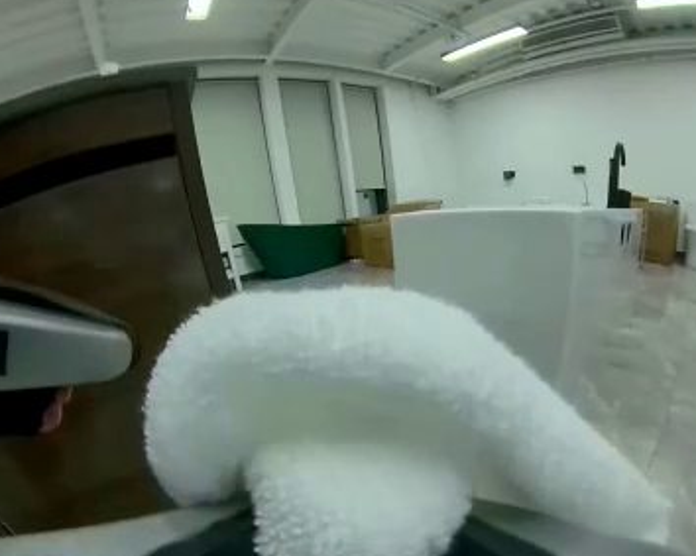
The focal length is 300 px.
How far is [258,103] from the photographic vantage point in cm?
382.2

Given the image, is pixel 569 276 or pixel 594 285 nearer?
pixel 569 276

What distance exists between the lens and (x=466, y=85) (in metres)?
4.487

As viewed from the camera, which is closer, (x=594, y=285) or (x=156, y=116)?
(x=156, y=116)

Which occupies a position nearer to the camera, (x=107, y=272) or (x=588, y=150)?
(x=107, y=272)

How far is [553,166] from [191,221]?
5196mm

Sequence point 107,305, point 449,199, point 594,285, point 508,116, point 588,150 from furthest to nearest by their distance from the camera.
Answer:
point 449,199 > point 508,116 > point 588,150 > point 594,285 > point 107,305

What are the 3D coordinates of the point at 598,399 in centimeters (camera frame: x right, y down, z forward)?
(81.3, 35.3, 73.4)

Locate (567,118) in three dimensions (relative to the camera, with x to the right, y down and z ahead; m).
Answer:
(3.081, -2.439, 3.638)

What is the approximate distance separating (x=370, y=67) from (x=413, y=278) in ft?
14.355

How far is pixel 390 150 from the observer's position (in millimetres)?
4804

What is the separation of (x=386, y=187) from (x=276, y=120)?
2.058 meters

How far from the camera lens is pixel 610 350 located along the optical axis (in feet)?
3.310

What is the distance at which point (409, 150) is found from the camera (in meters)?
5.009

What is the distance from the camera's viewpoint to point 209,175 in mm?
3593

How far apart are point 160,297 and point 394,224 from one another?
104.8 centimetres

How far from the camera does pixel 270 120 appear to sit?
150.30 inches

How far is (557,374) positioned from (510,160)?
4.919 meters

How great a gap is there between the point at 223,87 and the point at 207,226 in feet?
14.180

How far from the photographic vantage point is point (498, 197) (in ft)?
16.176

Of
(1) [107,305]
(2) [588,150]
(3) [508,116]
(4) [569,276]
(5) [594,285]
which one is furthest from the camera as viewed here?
(3) [508,116]

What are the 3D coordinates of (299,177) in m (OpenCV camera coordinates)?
(-0.674, -1.433, 4.249)

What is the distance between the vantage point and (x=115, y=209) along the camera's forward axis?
23.8cm
